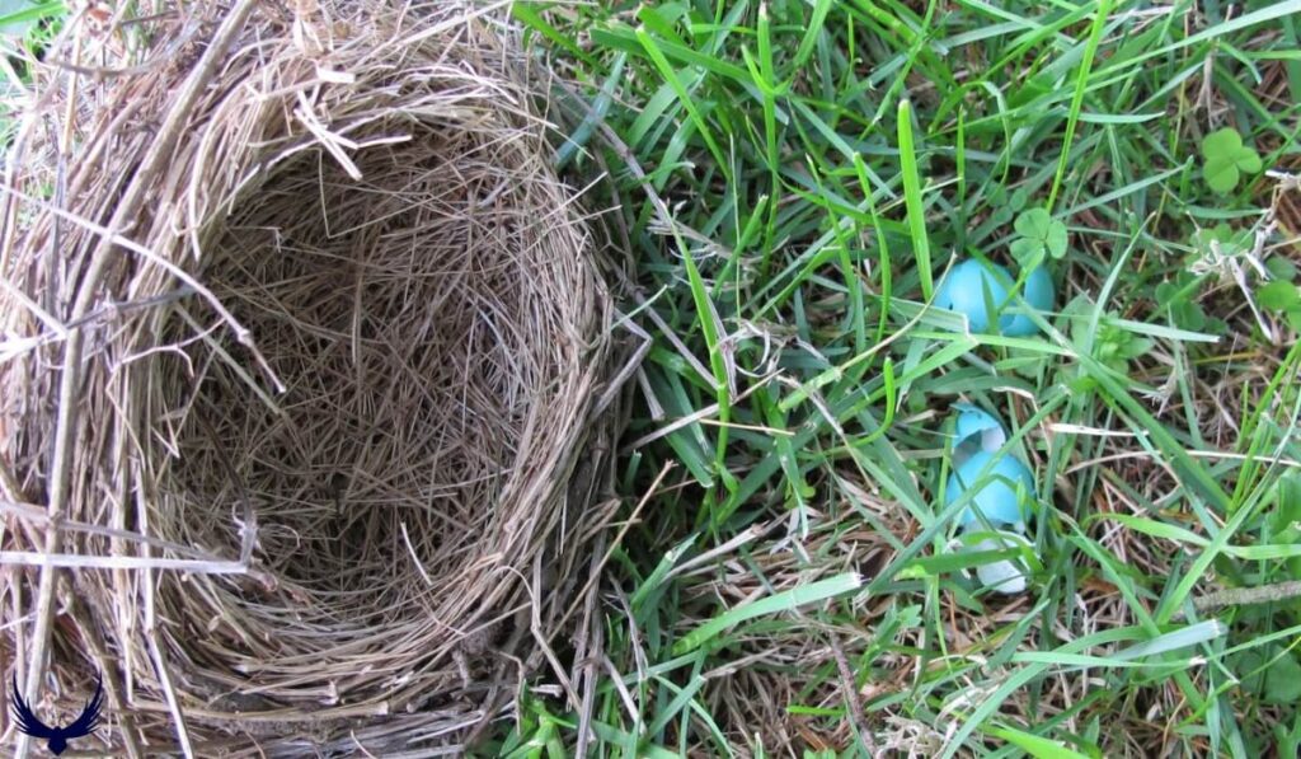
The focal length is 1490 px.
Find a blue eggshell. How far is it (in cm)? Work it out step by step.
Location: (991, 488)
Edge pixels: (947, 487), (1034, 491)
Size in pixels = sqrt((1034 - 947)^2 + (491 - 487)^2) = 87 px
Real size ≈ 2.1 cm
Depth = focal length * real size / size in pixels = 1490 * 2.1 / 87 = 36.0 cm
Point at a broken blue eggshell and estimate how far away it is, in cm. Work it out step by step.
Location: (996, 290)
Edge pixels: (939, 289), (1051, 304)
Size in pixels = sqrt((1051 - 939)^2 + (304 - 289)^2) = 113 px
Real size ≈ 2.7 cm
Depth = focal length * real size / size in pixels = 1490 * 2.7 / 113 = 35.6 cm
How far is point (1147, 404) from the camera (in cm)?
37.1
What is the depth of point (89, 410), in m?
0.317
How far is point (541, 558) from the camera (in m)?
0.346
